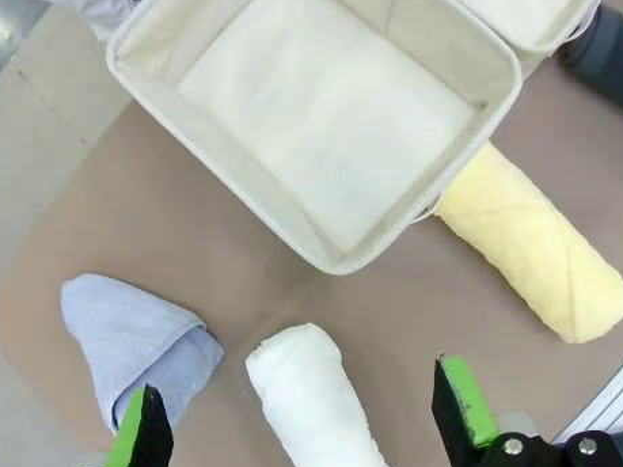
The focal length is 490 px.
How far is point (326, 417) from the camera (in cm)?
41.1
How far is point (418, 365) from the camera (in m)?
0.460
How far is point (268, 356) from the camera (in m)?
0.426
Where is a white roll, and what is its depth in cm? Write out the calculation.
Position in the image: (311, 405)
Edges: (285, 449), (364, 414)
Span in pixels = √((364 - 285)² + (449 - 414)²) = 86 px
True span ≈ 7.9 cm
Distance from the camera = focal length × true span / span in pixels = 490 × 7.9 / 86 = 45.0 cm
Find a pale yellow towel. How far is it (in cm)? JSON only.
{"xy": [492, 207], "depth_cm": 37.5}
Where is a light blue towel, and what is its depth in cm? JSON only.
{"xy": [139, 340], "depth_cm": 43.3}
